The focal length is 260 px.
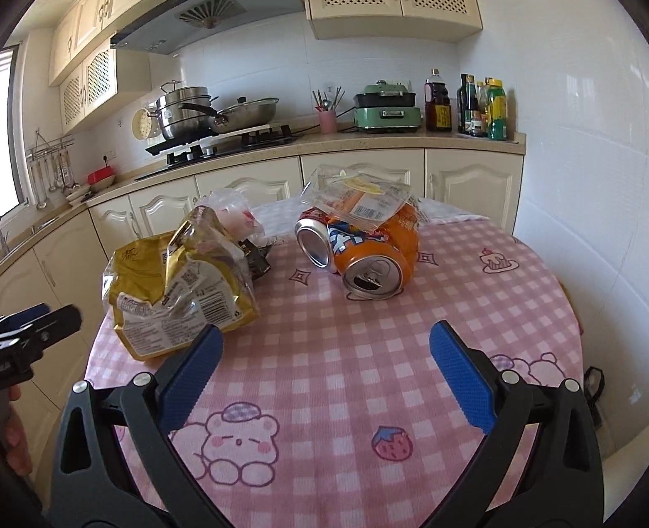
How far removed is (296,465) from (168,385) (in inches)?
3.73

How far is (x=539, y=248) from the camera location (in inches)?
26.26

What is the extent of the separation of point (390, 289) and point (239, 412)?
159mm

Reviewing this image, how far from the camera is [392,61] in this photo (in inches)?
38.43

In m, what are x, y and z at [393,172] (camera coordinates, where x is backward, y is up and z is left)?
(-0.772, 0.294, -0.224)

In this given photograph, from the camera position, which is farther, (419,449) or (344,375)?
(344,375)

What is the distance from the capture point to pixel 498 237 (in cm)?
29.4

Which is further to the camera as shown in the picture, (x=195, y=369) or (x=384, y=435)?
(x=384, y=435)

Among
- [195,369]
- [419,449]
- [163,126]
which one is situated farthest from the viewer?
[163,126]

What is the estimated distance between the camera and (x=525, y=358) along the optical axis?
14.1 centimetres

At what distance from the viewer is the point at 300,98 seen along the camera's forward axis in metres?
1.123

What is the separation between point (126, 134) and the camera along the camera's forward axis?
1233mm

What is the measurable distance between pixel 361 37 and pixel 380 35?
102 millimetres

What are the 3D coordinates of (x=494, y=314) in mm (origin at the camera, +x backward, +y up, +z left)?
(-187, -46, -149)

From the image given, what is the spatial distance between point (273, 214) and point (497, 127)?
2.768ft

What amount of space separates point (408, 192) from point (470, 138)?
704mm

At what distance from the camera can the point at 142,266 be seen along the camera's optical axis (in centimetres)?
19.6

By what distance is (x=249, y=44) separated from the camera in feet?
3.153

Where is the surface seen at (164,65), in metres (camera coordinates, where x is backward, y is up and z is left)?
(-0.993, 1.218, 1.011)

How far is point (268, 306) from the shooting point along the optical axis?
0.790 feet

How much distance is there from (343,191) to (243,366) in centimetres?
18.0

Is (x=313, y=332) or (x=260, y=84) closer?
(x=313, y=332)

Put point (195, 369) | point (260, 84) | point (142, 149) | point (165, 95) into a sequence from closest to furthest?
point (195, 369) < point (165, 95) < point (260, 84) < point (142, 149)
